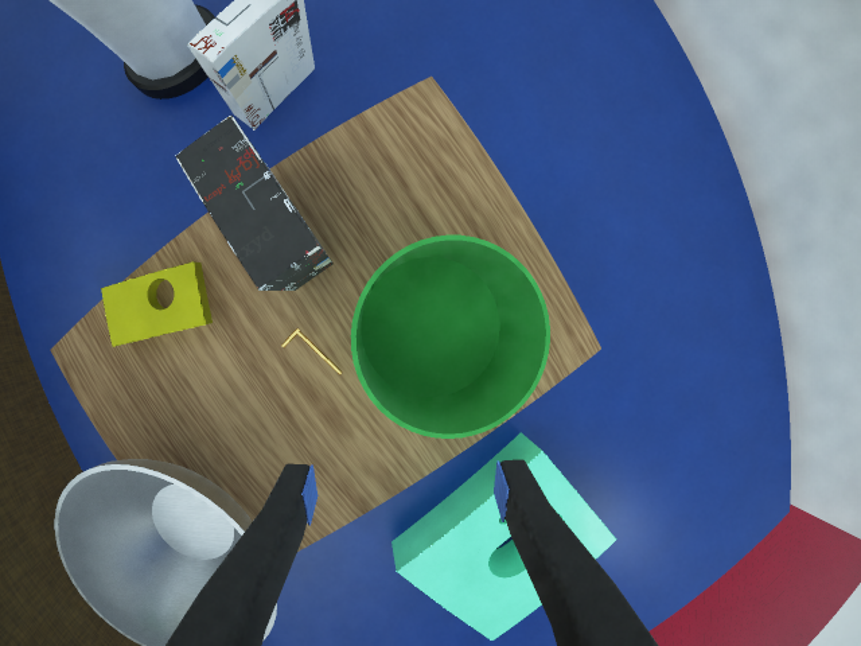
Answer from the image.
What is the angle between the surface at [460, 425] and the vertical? 2 deg.
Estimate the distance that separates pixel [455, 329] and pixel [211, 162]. 20.7 cm.
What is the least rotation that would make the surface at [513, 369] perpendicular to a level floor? 2 deg.
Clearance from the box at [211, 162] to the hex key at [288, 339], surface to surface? 2.8 cm.
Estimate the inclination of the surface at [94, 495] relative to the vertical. 27 deg.
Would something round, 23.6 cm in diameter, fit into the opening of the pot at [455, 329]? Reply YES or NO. NO.
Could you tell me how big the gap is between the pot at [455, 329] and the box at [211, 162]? 2.8 cm.
